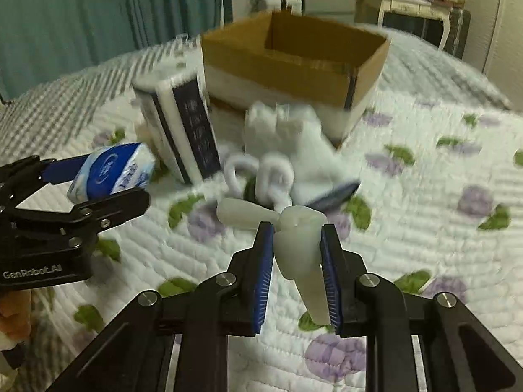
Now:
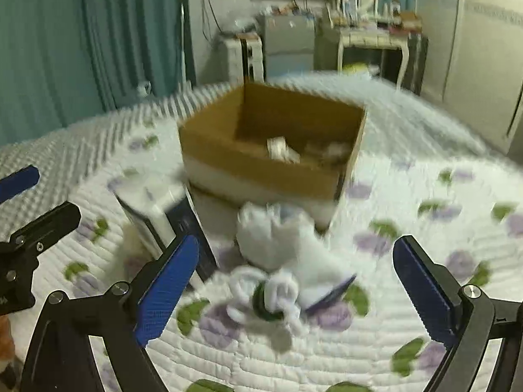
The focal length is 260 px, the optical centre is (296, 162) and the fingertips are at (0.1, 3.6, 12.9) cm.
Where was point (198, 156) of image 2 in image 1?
[217, 63]
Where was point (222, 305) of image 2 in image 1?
[215, 200]
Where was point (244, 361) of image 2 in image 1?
[223, 258]
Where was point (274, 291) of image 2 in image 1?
[265, 178]
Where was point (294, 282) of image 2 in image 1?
[288, 169]
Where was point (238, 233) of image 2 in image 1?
[245, 132]
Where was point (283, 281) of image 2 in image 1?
[276, 165]
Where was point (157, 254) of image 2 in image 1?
[161, 142]
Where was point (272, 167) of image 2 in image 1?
[284, 68]
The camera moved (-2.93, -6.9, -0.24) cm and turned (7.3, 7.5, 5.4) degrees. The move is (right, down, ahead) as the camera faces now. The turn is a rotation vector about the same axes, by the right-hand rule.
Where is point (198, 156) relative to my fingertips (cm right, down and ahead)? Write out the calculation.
In image 1: (217, 63)
Lens distortion: too large to triangulate
Depth by eye ≈ 30.9 cm
Right of the camera ≈ -12.3 cm
Down from the camera ≈ -0.8 cm
From the fingertips = (right, down, depth) - fingertips = (-12.3, -0.8, 30.9) - (0.1, 3.6, 12.9) = (-12.4, -4.4, 18.0) cm
Between the fingers? no
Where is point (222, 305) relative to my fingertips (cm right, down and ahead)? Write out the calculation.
In image 1: (215, 200)
Lens distortion: too large to triangulate
Depth by eye ≈ 22.7 cm
Right of the camera ≈ -7.5 cm
Down from the camera ≈ 14.6 cm
From the fingertips = (right, down, depth) - fingertips = (-7.5, 14.6, 22.7) - (0.1, 3.6, 12.9) = (-7.6, 11.0, 9.8) cm
Between the fingers? no
